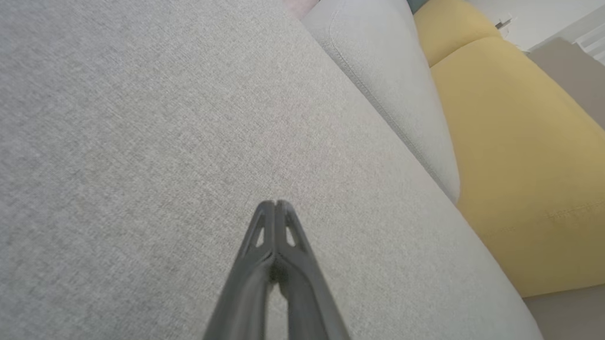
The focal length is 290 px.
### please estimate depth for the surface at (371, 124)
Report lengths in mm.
The camera is 363 mm from the surface at (371, 124).

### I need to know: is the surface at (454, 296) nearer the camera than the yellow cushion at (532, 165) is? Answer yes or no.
Yes

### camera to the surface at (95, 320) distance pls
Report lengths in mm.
Depth: 97 mm.

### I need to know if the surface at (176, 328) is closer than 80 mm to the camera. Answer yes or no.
No

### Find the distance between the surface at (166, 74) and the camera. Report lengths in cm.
16.6 cm, roughly.

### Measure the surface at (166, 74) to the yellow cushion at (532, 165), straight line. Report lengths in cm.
Straight line: 86.8 cm.

